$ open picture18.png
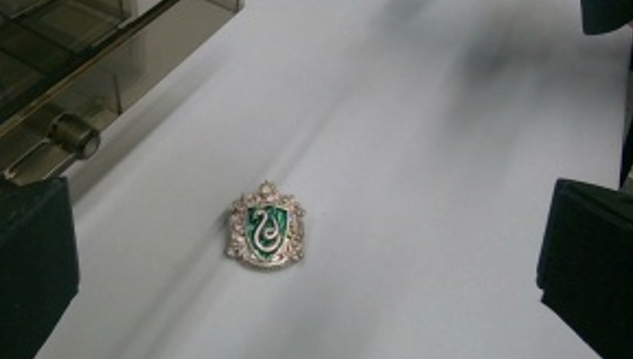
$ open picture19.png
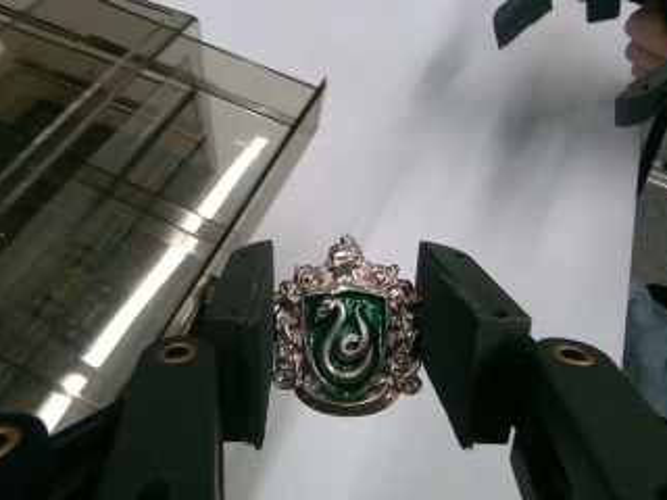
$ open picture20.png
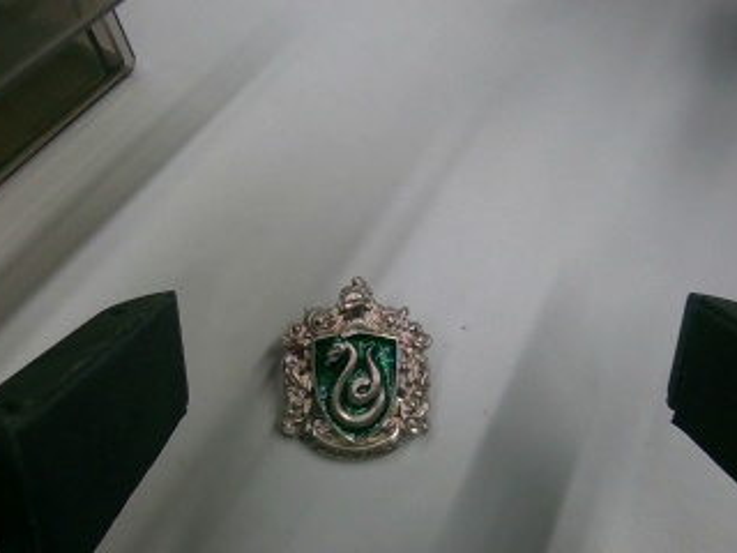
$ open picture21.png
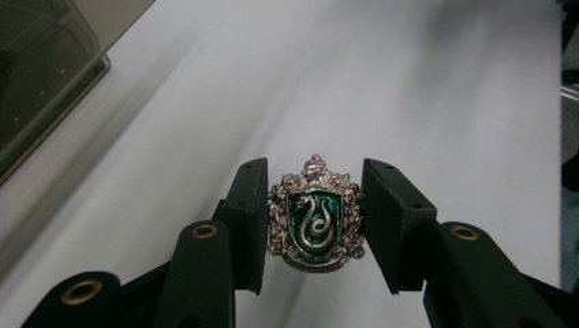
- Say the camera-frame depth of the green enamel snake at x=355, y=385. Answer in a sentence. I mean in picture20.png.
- It's roughly 11.2 centimeters from the lens.
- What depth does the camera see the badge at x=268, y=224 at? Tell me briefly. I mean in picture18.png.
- 20.9 centimeters, roughly.
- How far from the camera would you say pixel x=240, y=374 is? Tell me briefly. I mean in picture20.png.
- Depth: 12.2 centimeters.
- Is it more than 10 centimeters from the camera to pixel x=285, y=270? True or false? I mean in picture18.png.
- true
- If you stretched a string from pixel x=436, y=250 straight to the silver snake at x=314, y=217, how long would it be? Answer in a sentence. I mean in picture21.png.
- The distance is about 3.1 centimeters.
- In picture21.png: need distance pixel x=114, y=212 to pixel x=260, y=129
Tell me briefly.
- Just about 8.3 centimeters.
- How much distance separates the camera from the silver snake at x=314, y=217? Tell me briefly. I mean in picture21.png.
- 8.3 centimeters or so.
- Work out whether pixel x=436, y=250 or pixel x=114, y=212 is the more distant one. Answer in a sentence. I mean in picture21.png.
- Pixel x=114, y=212 sits farther back.
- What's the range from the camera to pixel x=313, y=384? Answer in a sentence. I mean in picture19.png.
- It's roughly 8.5 centimeters from the lens.
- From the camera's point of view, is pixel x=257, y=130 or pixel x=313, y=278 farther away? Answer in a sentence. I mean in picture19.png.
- Pixel x=257, y=130 is further.
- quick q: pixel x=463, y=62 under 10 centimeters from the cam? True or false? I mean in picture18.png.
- false
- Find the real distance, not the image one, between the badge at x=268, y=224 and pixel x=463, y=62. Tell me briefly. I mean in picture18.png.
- Roughly 19.3 centimeters.
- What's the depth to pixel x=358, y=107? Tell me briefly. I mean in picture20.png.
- Around 16.3 centimeters.
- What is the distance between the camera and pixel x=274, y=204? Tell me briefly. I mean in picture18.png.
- Approximately 21.1 centimeters.
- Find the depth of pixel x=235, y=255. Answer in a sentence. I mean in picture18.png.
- Pixel x=235, y=255 sits about 20.6 centimeters away.
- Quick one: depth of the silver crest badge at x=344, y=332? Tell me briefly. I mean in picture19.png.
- Maybe 8.4 centimeters.
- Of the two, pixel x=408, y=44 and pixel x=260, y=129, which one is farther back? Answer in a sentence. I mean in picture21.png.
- Pixel x=408, y=44 is more distant.
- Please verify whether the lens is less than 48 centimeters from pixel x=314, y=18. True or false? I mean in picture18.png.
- true
